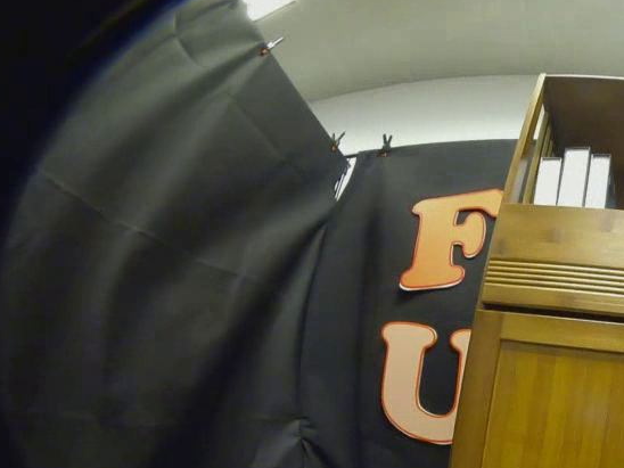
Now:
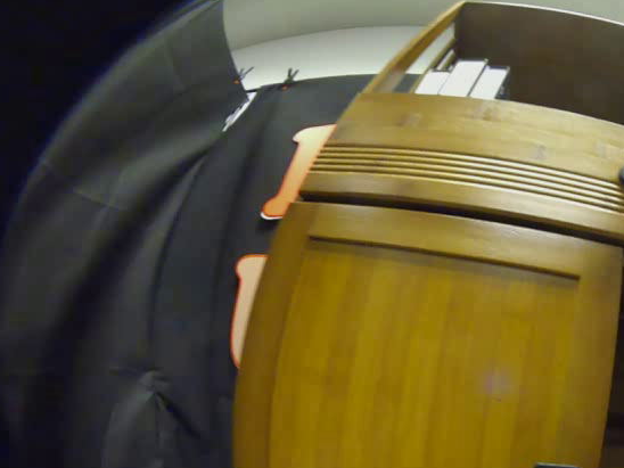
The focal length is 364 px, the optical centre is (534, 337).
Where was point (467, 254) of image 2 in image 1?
[619, 350]
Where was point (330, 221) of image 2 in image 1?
[516, 327]
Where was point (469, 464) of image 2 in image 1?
out of view
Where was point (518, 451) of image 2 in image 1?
out of view
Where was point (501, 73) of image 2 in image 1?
[605, 162]
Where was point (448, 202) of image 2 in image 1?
[599, 310]
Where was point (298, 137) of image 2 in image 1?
[418, 209]
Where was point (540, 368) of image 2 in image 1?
out of view
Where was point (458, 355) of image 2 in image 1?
[620, 420]
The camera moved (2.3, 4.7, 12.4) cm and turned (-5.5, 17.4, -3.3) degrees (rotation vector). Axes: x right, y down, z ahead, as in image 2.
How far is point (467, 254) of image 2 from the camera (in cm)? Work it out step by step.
Match in image 1: (619, 350)
Lens distortion: too large to triangulate
Depth ~ 24.7 cm
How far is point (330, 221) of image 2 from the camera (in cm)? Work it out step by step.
Match in image 1: (516, 327)
Lens distortion: too large to triangulate
Depth ~ 23.1 cm
